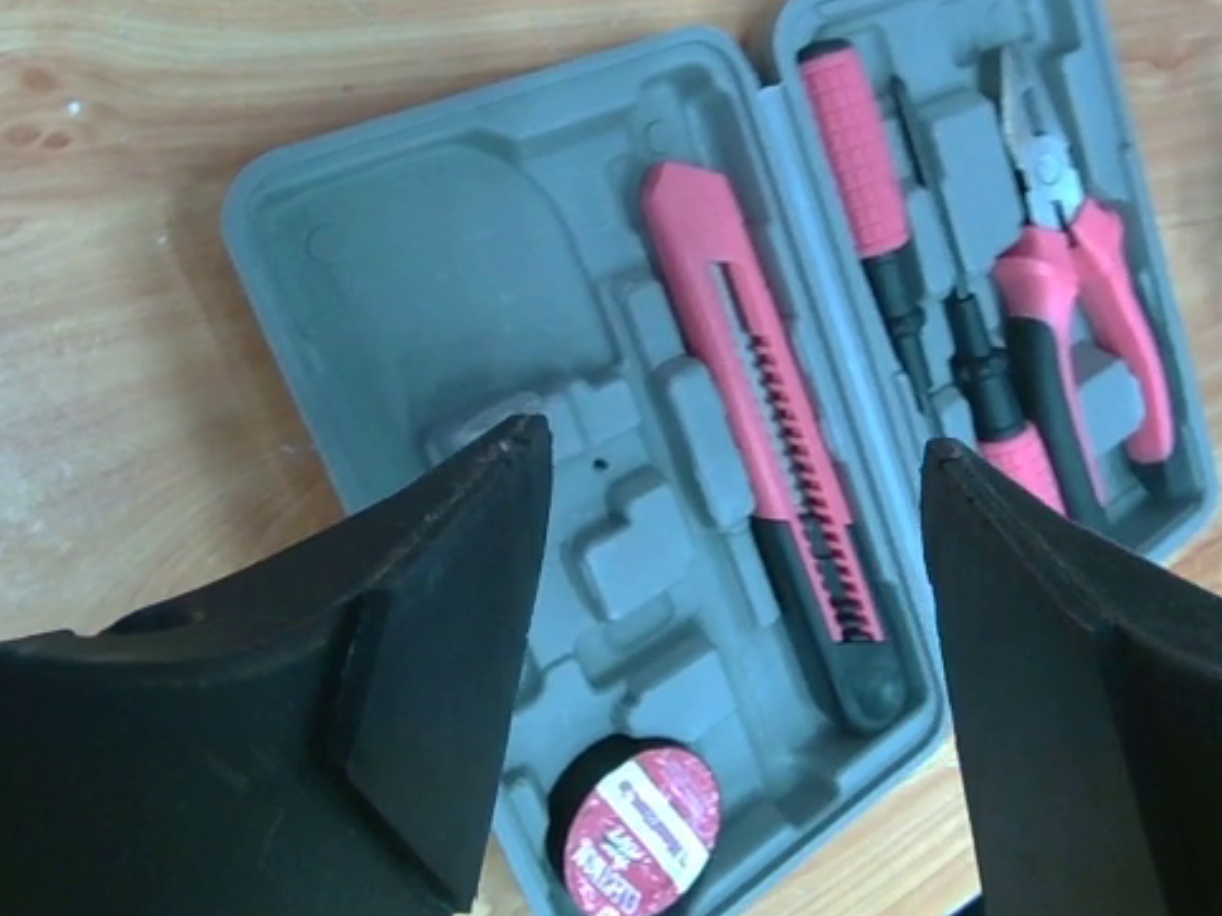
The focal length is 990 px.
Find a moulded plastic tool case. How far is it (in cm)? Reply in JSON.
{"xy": [449, 266], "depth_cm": 21.9}
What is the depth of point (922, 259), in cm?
27.2
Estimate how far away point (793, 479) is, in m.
0.256
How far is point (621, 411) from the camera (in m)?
0.229
